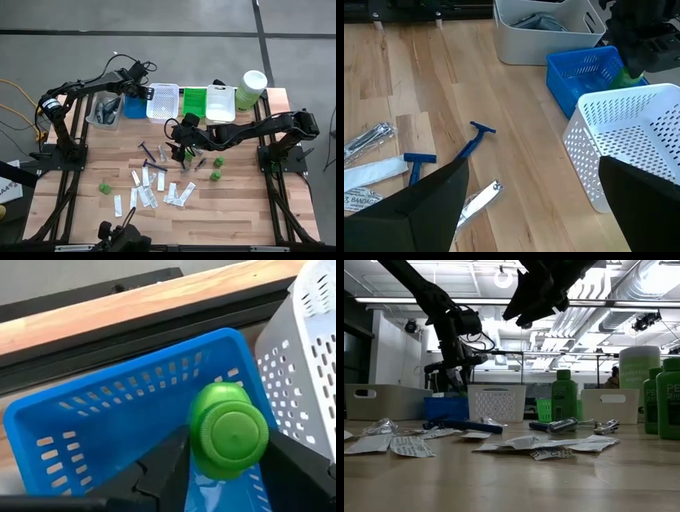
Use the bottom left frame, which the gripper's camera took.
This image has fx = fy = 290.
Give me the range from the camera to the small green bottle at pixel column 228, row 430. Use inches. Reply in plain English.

Looking through the camera, the small green bottle at pixel column 228, row 430 is about 3.4 inches away.

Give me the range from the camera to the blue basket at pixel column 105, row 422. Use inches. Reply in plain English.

Looking through the camera, the blue basket at pixel column 105, row 422 is about 7.2 inches away.

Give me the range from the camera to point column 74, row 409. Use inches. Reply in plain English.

Looking through the camera, point column 74, row 409 is about 6.2 inches away.

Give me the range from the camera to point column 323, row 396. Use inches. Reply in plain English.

Looking through the camera, point column 323, row 396 is about 4.0 inches away.

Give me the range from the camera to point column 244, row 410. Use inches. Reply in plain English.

Looking through the camera, point column 244, row 410 is about 3.5 inches away.

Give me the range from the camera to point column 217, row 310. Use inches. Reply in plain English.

Looking through the camera, point column 217, row 310 is about 7.1 inches away.

